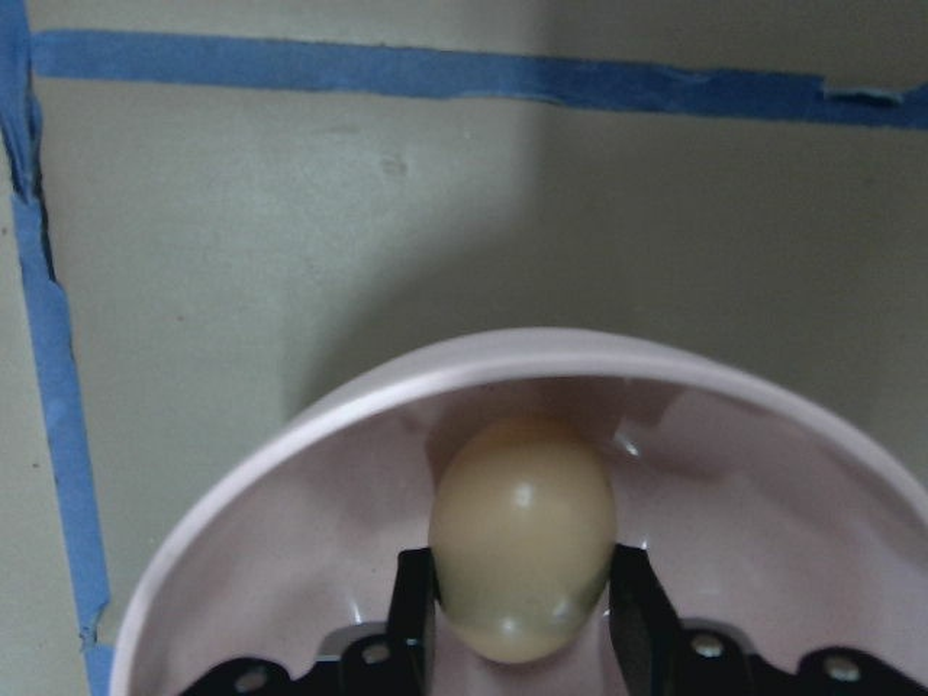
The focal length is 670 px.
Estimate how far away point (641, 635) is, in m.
0.125
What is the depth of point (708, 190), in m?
0.154
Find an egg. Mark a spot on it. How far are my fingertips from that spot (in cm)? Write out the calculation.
Where the fingertips would meet: at (519, 591), depth ≈ 16.0 cm
Egg: at (524, 508), depth ≈ 13.9 cm
Forward = object depth − fingertip depth = 13.9 − 16.0 = -2.1 cm
Right of the fingertips ≈ -0.1 cm
Down from the fingertips ≈ -2.5 cm
Distance = √(forward² + right² + down²) = √((-2.1)² + (-0.1)² + (-2.5)²) = 3.3 cm
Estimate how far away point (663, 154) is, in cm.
15.1
